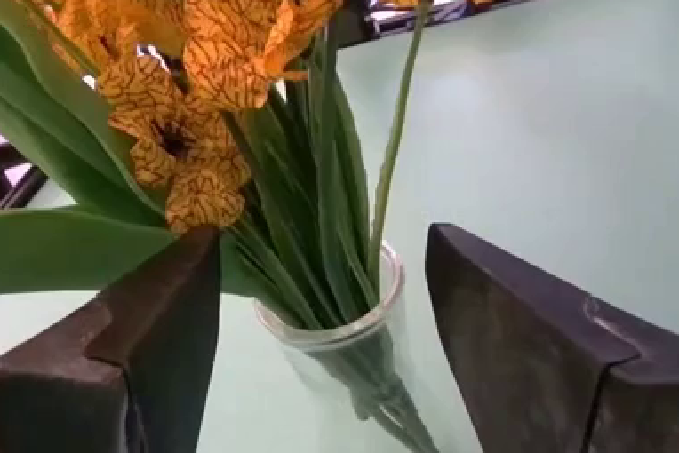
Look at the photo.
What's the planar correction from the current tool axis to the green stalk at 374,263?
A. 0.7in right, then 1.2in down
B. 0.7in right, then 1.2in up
A. 0.7in right, then 1.2in down
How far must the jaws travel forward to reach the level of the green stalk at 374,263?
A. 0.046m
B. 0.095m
A. 0.046m
